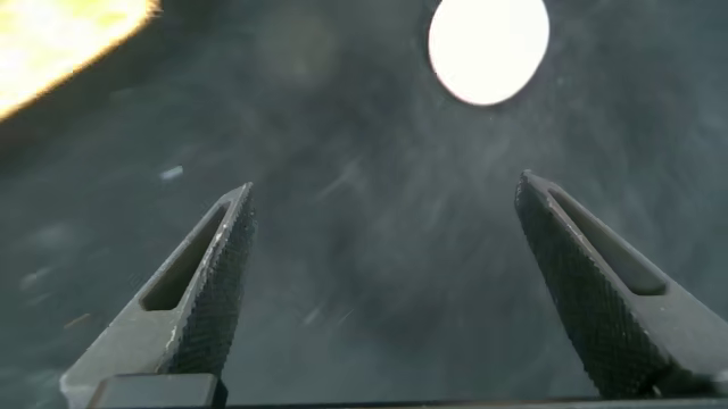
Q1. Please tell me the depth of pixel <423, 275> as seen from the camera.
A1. approx. 8.8 inches

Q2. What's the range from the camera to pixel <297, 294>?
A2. approx. 8.1 inches

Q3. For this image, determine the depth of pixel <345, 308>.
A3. approx. 8.4 inches

